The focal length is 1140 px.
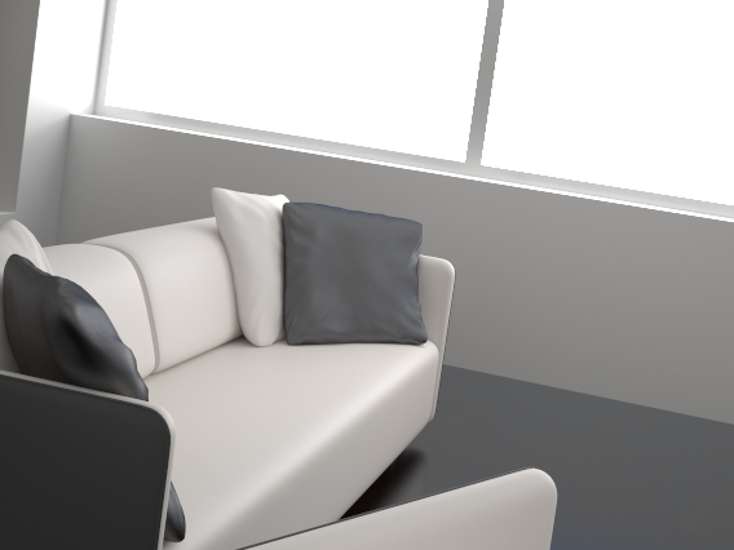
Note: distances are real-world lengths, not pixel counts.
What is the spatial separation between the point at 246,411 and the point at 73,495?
956 millimetres

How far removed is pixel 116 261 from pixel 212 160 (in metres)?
2.57

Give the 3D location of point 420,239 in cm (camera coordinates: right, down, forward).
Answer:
(19, -13, 404)

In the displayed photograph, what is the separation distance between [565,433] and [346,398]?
1.57m

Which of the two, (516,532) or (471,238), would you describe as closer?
(516,532)

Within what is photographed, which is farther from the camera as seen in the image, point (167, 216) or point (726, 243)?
point (167, 216)

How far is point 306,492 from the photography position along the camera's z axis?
2.76 m

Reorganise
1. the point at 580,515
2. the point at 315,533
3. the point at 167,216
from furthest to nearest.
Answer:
the point at 167,216 → the point at 580,515 → the point at 315,533

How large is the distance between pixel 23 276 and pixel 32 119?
138 inches

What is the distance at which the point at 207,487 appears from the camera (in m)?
2.39

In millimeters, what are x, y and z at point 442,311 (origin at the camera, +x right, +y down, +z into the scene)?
(269, 128, 4044)

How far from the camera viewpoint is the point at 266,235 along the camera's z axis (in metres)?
3.77

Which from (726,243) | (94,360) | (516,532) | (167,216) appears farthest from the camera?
(167,216)

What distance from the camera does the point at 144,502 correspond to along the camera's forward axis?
1.97 m

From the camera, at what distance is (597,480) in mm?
3949

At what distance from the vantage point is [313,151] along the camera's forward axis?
5.54 meters

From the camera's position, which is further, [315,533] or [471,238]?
[471,238]

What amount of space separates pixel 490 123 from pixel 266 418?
285cm

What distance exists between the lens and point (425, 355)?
12.7 feet

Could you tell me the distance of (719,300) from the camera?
487 centimetres

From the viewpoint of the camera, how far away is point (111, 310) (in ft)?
9.76

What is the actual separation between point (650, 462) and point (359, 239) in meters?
1.38

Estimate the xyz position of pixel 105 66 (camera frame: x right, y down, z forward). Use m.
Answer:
(-1.36, -1.09, 5.96)
